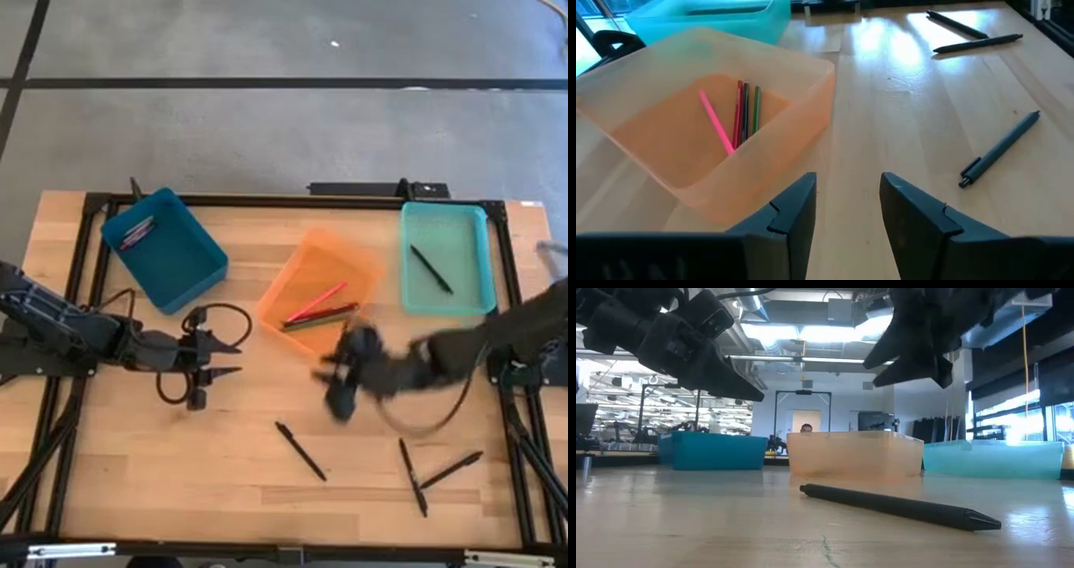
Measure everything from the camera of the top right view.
the pink stick at (716, 123) depth value ... 0.31 metres.
the dark pen at (1000, 148) offset from gripper (L/R) ... Right: 0.16 metres.
fingertip approach offset of the dark pen at (1000, 148) ... 0.13 metres.
the pink stick at (716, 123) side relative to gripper (left/right) ... Left.
